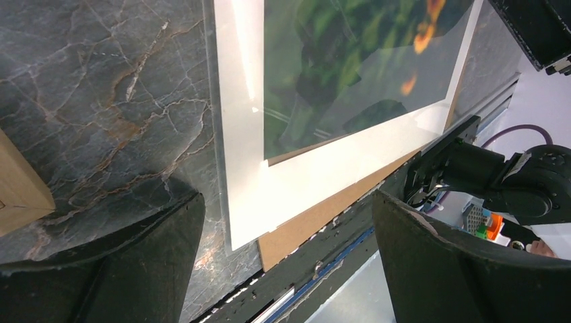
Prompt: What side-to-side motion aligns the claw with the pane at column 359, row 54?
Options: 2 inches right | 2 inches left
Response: 2 inches right

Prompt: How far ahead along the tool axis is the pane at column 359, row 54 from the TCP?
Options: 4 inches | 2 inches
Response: 4 inches

